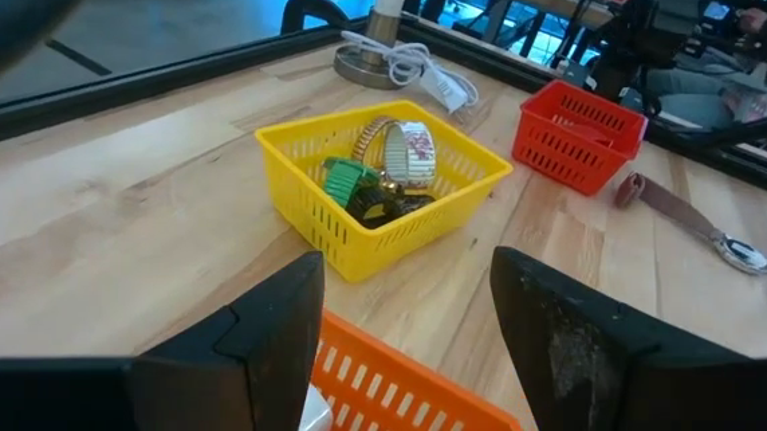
**How far is the brown strip at pixel (672,206) from my fingertips? Tell me briefly.**
Around 43.4 cm, I'd say.

